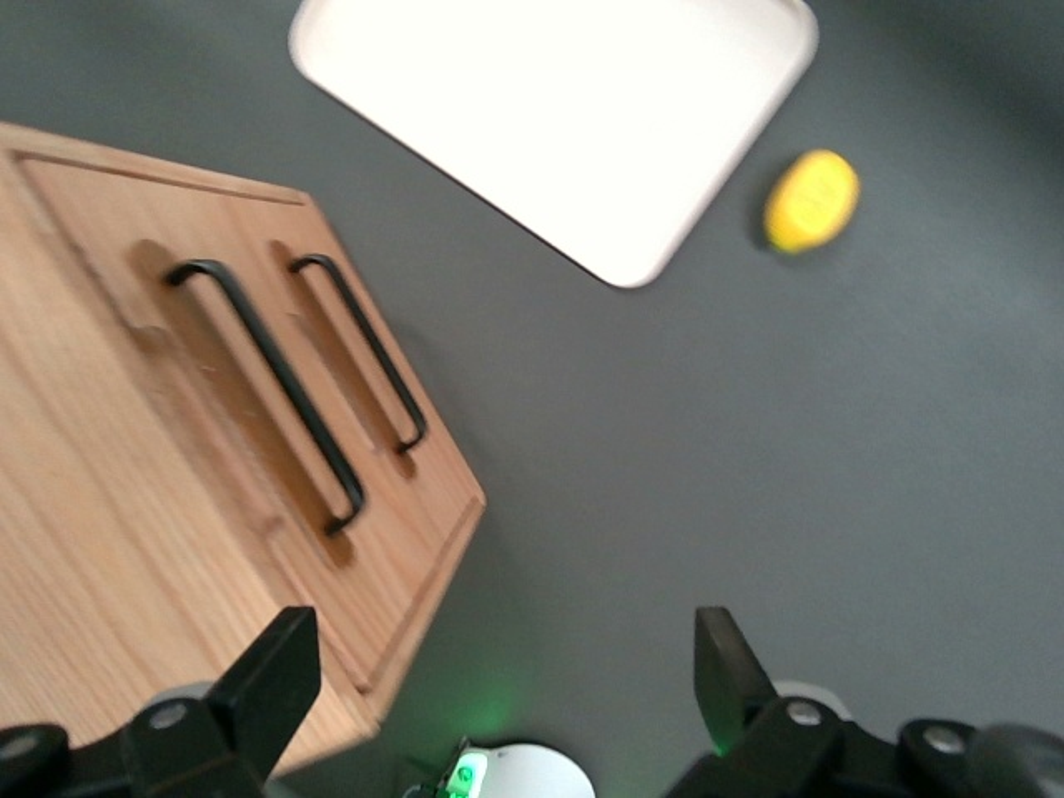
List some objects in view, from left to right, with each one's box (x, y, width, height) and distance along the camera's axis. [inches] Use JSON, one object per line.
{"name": "wooden cabinet", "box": [0, 126, 484, 639], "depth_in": 12.7}
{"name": "white tray", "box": [291, 0, 525, 288], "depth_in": 21.7}
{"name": "yellow oval object", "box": [765, 150, 95, 104], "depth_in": 20.1}

